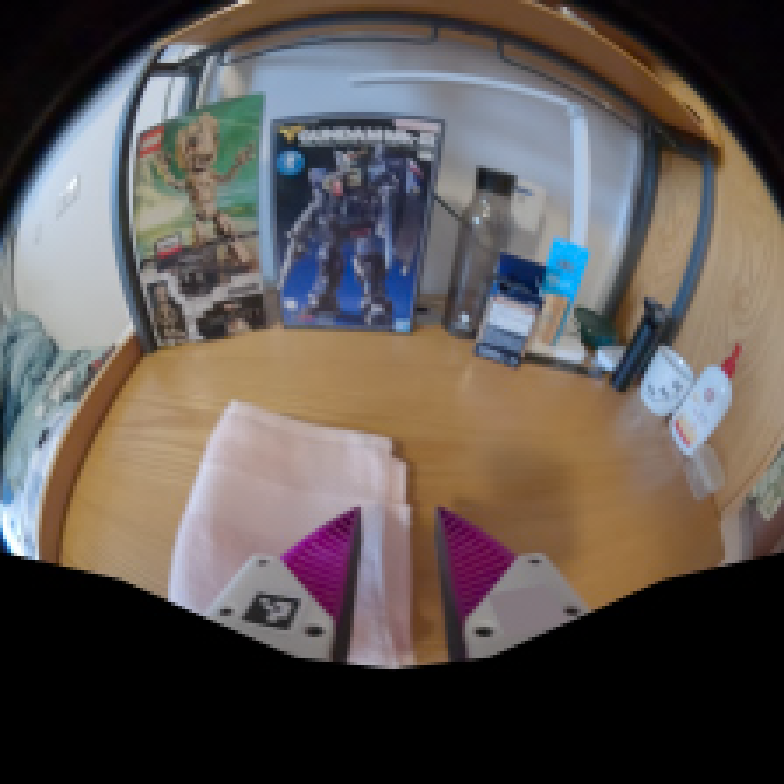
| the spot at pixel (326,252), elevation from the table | 12.5 centimetres |
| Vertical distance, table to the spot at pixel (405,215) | 17.8 centimetres |
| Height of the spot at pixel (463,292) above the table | 7.3 centimetres |
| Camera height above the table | 24.8 centimetres |
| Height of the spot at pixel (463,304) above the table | 5.5 centimetres |
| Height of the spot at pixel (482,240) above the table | 15.5 centimetres |
